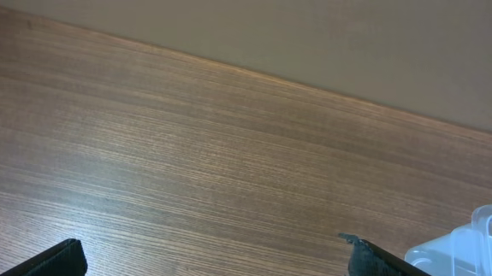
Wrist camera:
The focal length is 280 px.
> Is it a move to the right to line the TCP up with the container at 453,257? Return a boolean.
True
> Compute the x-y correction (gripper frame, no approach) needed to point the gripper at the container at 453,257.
0.231 m to the right, 0.138 m down
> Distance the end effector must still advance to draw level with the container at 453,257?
0.128 m
